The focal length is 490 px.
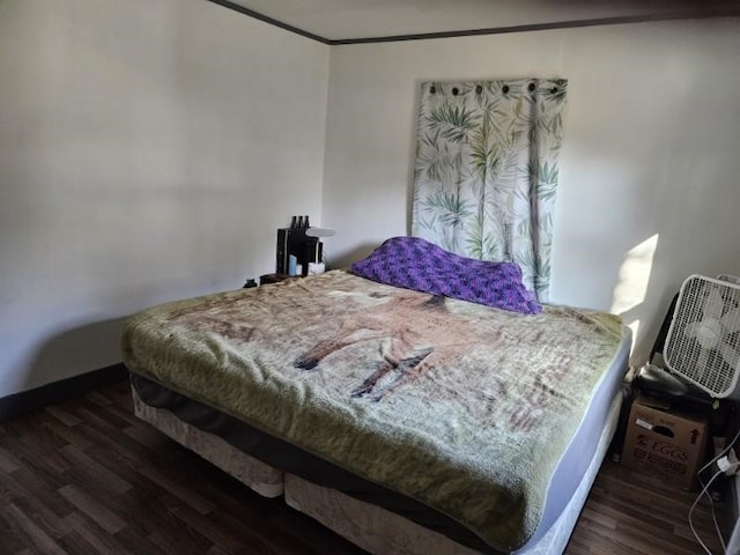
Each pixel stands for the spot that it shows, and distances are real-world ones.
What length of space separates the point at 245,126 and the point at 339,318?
5.58ft

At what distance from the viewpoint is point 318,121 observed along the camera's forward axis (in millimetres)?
3975

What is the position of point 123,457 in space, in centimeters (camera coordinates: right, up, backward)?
(-110, -80, -219)

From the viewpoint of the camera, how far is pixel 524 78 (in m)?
3.12

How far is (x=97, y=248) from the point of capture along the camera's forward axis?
2.69m

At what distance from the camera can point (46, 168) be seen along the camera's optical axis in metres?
2.42

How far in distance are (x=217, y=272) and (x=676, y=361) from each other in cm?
281

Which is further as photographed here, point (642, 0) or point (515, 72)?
point (515, 72)

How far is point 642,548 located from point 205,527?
1.65m

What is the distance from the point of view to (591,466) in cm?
204

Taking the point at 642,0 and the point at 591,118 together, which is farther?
the point at 591,118

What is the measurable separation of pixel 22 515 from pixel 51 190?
1.49 meters

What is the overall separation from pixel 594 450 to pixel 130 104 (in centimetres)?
285

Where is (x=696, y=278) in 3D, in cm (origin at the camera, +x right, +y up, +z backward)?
(162, 0, -244)

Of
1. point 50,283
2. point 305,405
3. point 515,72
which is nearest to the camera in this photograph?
point 305,405

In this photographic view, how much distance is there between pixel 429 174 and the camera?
3492 millimetres

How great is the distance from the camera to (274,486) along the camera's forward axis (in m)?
1.80

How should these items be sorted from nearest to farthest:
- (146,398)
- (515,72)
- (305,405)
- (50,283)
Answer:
(305,405) < (146,398) < (50,283) < (515,72)

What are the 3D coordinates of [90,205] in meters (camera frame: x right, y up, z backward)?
(-1.49, 0.39, -2.62)

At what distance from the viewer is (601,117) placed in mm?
2910

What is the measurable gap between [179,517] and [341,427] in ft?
2.74

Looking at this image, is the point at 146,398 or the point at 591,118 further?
the point at 591,118

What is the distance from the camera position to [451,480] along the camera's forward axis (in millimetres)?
1319
